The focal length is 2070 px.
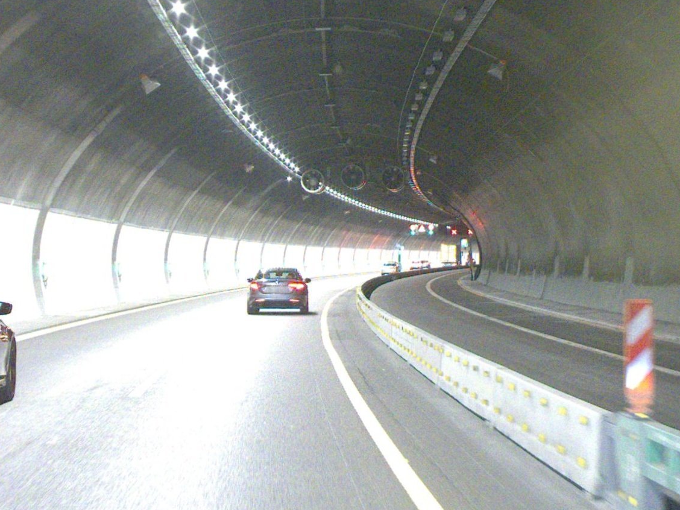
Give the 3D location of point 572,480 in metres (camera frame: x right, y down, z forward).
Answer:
(1.66, 1.60, 14.80)

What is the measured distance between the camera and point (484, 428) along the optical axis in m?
19.3

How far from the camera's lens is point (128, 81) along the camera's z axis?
174 ft

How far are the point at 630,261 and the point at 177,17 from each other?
805 inches

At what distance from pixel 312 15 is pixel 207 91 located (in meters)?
10.8

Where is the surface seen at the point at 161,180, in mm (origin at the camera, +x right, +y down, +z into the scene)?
(-6811, -2828, 78642)

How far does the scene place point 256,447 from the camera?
1733 cm

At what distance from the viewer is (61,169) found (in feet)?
180

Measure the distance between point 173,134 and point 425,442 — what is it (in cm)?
5319

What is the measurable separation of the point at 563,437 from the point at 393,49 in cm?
4904

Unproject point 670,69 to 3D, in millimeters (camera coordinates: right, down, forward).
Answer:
(6806, -3810, 43028)

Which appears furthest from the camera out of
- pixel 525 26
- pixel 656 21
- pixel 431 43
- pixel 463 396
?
pixel 431 43

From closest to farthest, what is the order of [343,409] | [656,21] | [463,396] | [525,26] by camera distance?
1. [343,409]
2. [463,396]
3. [656,21]
4. [525,26]

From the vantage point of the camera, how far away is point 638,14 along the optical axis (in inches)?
1614

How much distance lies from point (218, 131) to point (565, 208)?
13.6 m

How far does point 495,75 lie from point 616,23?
781 inches

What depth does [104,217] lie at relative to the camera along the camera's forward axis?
2696 inches

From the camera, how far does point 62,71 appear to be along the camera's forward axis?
44.7 meters

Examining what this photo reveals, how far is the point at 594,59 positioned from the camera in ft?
159

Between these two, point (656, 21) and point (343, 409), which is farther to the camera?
point (656, 21)

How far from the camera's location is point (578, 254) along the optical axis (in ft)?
253

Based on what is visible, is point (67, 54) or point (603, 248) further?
point (603, 248)

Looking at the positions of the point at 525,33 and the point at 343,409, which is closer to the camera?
the point at 343,409
